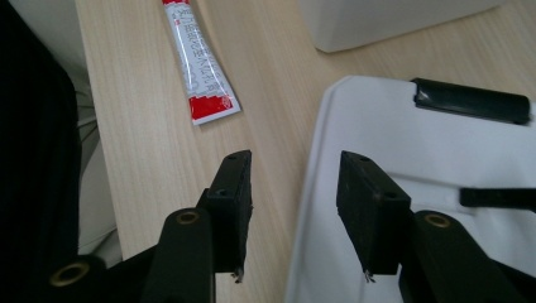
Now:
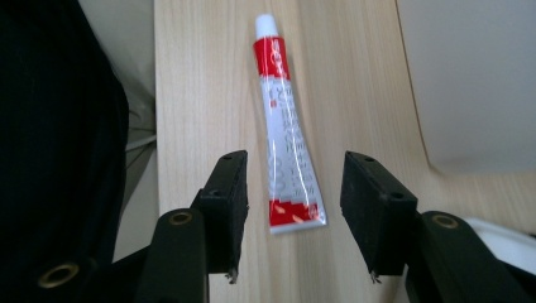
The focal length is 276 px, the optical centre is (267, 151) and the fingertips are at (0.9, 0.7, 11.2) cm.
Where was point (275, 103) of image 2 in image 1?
[178, 22]
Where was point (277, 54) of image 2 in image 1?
out of view
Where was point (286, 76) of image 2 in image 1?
[185, 2]
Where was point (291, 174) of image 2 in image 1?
[202, 74]
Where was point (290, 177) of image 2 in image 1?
[201, 76]
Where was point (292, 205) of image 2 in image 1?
[208, 98]
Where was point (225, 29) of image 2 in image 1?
out of view
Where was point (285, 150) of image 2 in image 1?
[193, 56]
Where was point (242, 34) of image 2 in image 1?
out of view
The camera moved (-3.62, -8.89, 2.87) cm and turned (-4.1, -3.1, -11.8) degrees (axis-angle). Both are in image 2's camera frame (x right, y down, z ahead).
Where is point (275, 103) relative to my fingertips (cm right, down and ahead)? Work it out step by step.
Same point in image 1: (178, 22)
Lens distortion: small
Corrected for the turn = (178, 22) rotated by (4.1, 3.1, 11.8) degrees = (222, -15)
Parallax in y = -15 - 103 = -118 px
Pixels from centre = -15 - 151 = -166 px
Depth = (focal length · move down - pixels from centre · move ahead) / parallax = (276 · (-8.89) - (-166) · 2.87) / (-118) = (-2453.64 - (-476.42)) / (-118) = -1977.22 / (-118) = 16.8 cm
Right of the camera = (x - centre x) · depth / focal length = (275 - 267) · 16.8 / 276 = 0.5 cm
Down from the camera = (y - centre y) · depth / focal length = (103 - 151) · 16.8 / 276 = -2.9 cm
Offset = (right, down, depth) - fingertips = (0.5, -2.9, 16.8) - (0.9, 0.7, 11.2) = (-0.4, -3.6, 5.6) cm
Is that point where the fingertips would close? no
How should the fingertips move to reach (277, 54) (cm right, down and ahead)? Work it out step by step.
Same point in image 1: out of view, so can't triangulate
Depth by eye ≈ 16.8 cm
Right of the camera = (x - centre x) · depth / focal length = (277 - 267) · 16.8 / 276 = 0.6 cm
Down from the camera = (y - centre y) · depth / focal length = (54 - 151) · 16.8 / 276 = -5.9 cm
Offset = (right, down, depth) - fingertips = (0.6, -5.9, 16.8) - (0.9, 0.7, 11.2) = (-0.3, -6.6, 5.6) cm
Is that point where the fingertips would close? no
